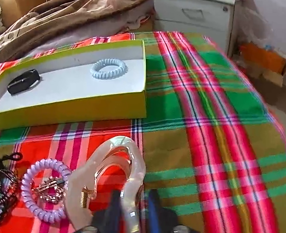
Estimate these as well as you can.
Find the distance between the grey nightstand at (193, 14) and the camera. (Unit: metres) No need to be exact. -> 0.74 metres
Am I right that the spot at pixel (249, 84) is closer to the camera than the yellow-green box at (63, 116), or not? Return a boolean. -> false
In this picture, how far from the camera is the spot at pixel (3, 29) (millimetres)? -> 1681 millimetres
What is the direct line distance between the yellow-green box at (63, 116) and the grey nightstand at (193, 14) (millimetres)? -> 802 millimetres
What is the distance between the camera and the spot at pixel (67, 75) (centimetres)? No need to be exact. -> 28 centimetres
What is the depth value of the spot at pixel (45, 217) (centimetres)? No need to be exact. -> 11 centimetres
